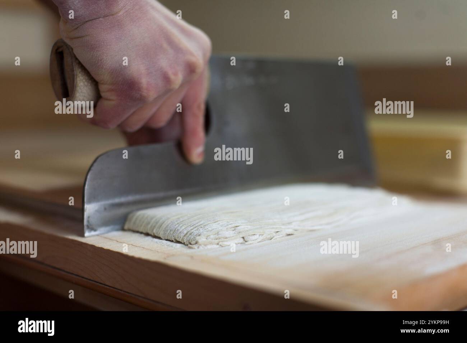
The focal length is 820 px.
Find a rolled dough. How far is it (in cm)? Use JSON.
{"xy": [266, 214], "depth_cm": 57.3}
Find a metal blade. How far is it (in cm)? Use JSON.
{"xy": [244, 126], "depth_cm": 66.3}
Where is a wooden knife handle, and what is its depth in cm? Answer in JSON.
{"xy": [71, 75], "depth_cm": 55.6}
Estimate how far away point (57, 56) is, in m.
0.568
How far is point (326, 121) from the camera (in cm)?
72.8
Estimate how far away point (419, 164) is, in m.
0.783
